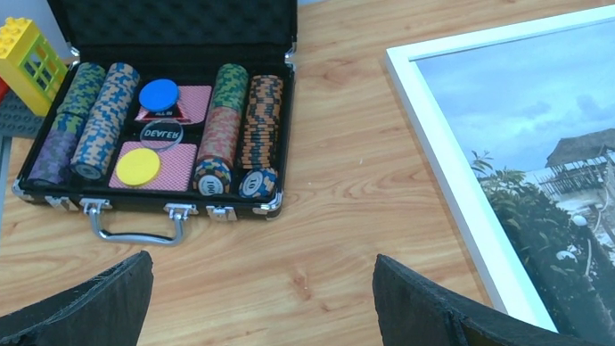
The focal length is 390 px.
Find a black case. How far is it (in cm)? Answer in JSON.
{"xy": [175, 37], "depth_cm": 48.5}
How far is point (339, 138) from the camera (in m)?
0.455
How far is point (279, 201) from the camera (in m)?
0.384
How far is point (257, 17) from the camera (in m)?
0.454
